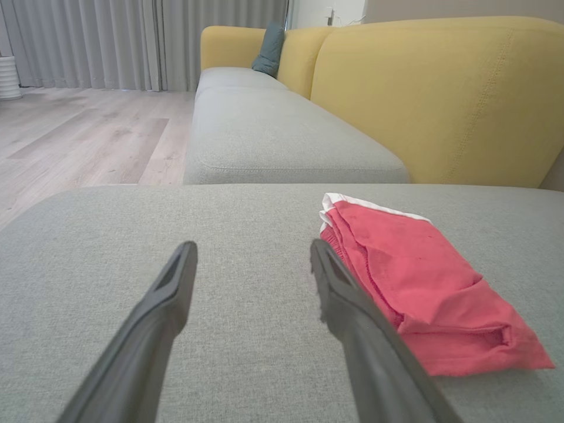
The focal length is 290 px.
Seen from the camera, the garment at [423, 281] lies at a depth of 23.9 centimetres.
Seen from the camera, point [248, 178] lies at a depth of 64.3 centimetres.
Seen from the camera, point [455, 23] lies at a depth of 74.9 centimetres.
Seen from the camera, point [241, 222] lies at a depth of 36.1 centimetres.
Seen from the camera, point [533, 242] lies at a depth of 39.0 centimetres.
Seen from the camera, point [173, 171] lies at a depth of 139.0 centimetres.
